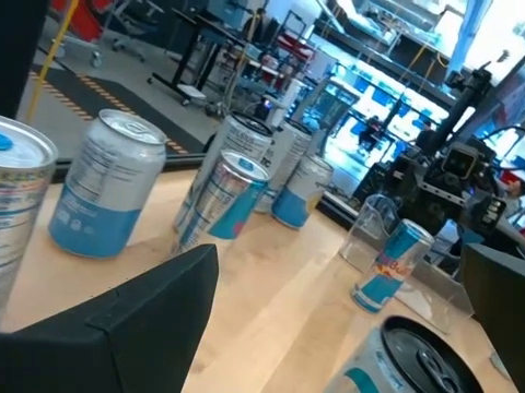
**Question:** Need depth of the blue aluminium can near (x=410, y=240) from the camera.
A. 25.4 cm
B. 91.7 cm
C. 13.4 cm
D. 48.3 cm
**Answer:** D

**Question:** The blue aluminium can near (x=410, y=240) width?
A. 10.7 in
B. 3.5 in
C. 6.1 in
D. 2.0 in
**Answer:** D

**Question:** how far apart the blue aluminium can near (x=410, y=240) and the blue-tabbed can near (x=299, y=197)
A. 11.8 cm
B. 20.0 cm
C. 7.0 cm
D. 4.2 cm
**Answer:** B

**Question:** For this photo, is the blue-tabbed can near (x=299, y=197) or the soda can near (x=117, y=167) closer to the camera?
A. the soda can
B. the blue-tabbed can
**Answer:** A

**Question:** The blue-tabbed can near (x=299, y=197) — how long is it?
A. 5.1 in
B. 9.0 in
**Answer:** A

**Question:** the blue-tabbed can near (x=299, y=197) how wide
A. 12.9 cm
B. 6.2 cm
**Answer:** B

